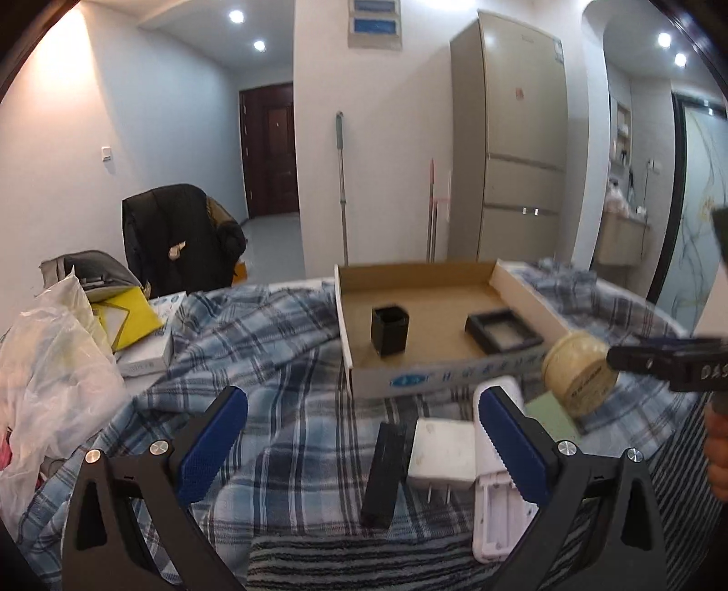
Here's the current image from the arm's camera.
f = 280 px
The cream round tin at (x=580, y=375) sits 16.7 cm from the camera.
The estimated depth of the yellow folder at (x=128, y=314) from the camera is 28.9 cm.
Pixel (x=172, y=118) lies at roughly 164.3 cm from the camera.
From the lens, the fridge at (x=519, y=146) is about 103.0 cm away.
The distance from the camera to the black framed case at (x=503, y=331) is 29.7 cm.
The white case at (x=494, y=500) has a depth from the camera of 12.6 cm.
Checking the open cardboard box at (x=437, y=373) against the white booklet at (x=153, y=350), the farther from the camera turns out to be the white booklet.
